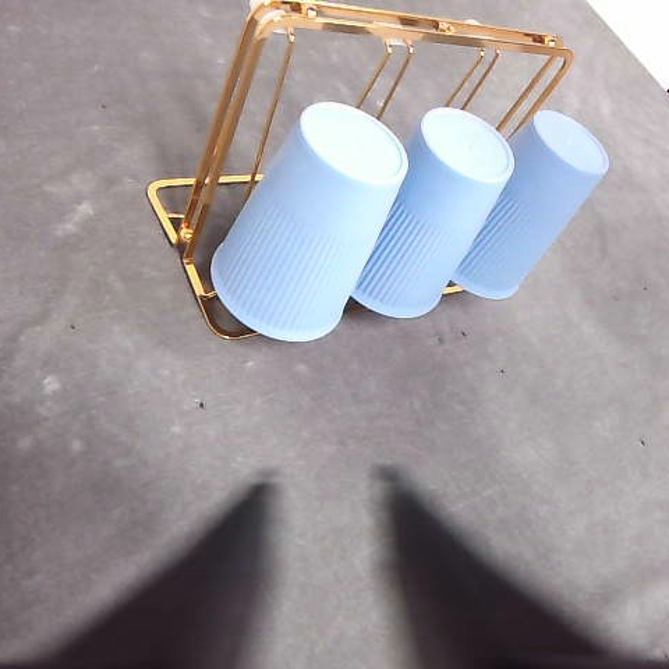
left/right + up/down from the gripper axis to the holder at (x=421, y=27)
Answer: right: 4.7 centimeters, then up: 10.6 centimeters
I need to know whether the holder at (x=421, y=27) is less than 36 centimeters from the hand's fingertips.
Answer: yes
